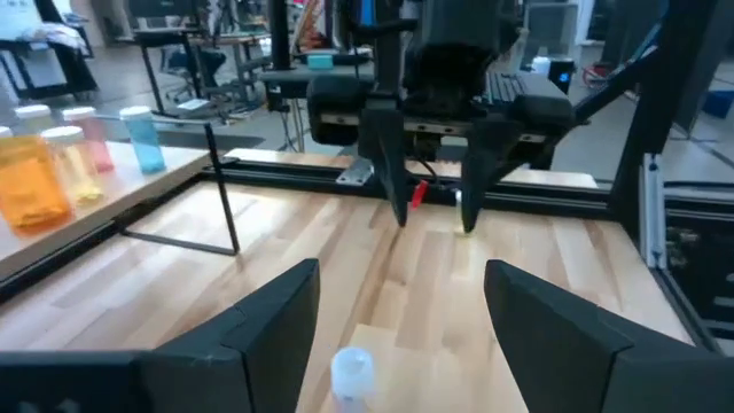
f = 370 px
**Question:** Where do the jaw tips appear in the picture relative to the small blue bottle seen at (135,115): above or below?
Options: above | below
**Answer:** below

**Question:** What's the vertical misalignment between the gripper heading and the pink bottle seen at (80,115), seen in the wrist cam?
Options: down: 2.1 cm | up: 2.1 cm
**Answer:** up: 2.1 cm

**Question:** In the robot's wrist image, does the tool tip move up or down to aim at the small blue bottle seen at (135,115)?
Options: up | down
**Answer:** up

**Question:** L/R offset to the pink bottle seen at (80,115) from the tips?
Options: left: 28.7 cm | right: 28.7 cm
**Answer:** left: 28.7 cm

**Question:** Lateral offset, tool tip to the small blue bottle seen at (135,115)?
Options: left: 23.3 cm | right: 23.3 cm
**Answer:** left: 23.3 cm

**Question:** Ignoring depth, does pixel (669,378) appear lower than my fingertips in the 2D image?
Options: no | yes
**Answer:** yes

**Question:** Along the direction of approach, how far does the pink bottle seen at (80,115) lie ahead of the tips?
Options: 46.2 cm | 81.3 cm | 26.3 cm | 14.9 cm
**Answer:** 26.3 cm

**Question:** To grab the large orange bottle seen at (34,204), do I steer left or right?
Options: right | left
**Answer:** left

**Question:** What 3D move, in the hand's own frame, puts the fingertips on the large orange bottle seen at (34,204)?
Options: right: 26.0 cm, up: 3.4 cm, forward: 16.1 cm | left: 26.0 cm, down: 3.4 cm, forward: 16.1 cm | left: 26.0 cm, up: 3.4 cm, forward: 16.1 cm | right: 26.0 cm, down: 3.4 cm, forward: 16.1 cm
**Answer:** left: 26.0 cm, down: 3.4 cm, forward: 16.1 cm

